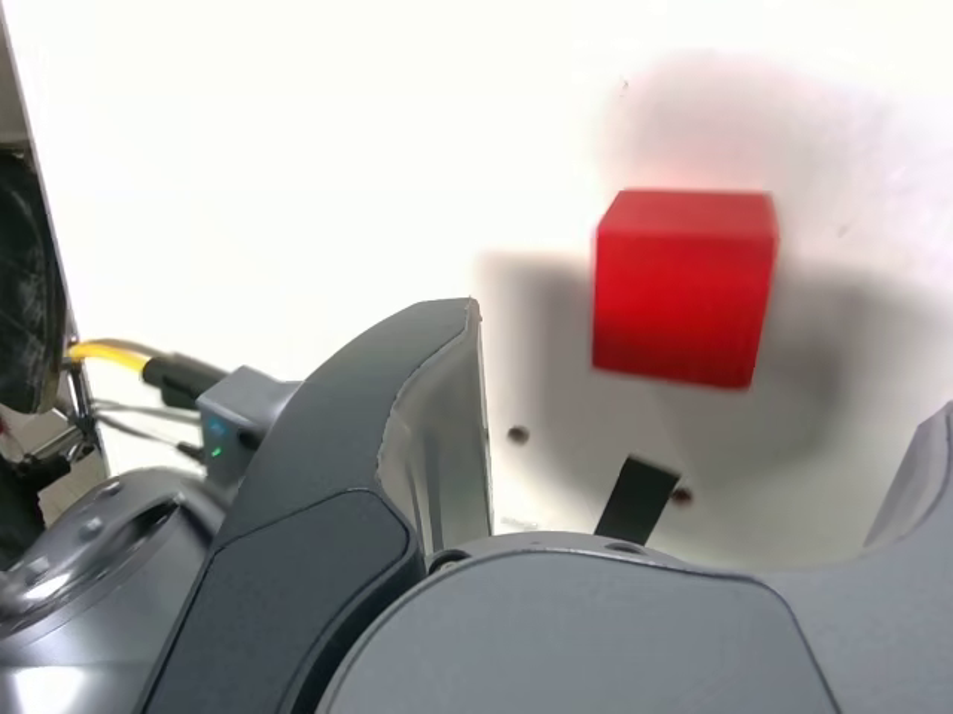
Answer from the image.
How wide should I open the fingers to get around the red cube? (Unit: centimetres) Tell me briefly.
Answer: Best guess: 3.9 centimetres.
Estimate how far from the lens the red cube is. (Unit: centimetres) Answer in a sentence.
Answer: The red cube sits about 13.5 centimetres away.
